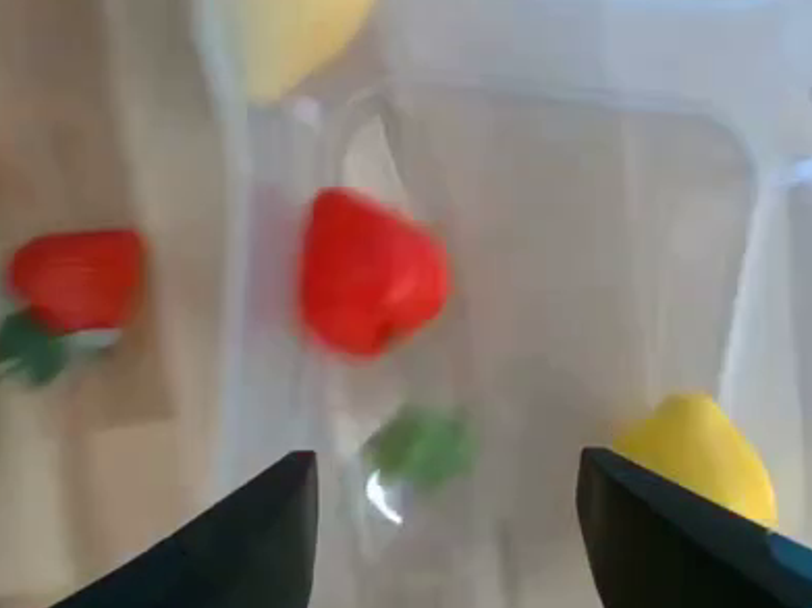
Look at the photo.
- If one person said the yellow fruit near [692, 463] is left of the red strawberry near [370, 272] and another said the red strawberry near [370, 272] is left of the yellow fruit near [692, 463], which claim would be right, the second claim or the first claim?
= the second claim
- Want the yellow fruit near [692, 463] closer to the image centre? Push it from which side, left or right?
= right
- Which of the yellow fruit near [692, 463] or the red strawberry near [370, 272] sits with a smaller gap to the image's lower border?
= the yellow fruit
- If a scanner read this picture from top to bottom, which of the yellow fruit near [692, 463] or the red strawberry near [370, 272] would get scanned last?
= the yellow fruit
